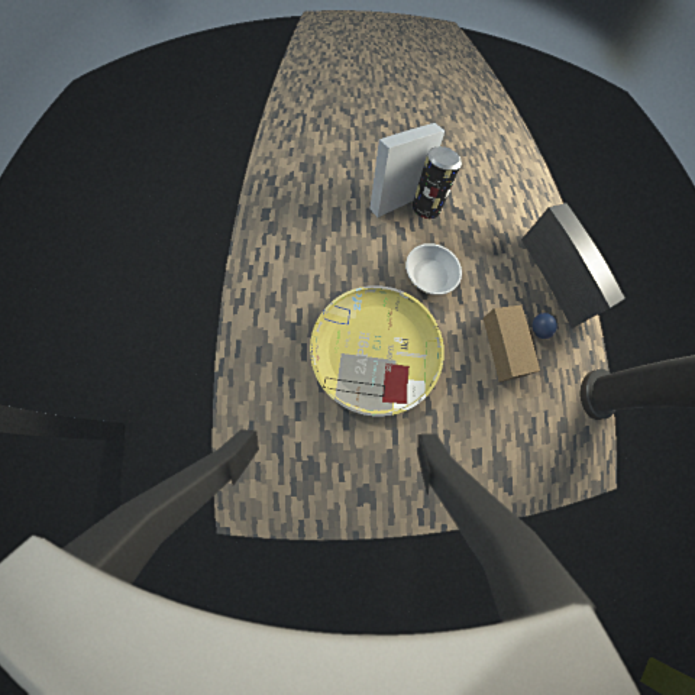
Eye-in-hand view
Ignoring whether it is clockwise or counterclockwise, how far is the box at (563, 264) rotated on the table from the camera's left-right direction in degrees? 67°.
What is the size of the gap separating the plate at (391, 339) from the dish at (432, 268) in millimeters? 16 millimetres.
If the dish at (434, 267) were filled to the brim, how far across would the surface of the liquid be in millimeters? 83 millimetres.
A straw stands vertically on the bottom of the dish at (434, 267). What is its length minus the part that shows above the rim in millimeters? 24 millimetres.
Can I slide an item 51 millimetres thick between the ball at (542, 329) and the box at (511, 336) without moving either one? No.
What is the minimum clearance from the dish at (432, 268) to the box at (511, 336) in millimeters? 64 millimetres.
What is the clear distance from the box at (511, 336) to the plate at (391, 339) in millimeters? 84 millimetres.
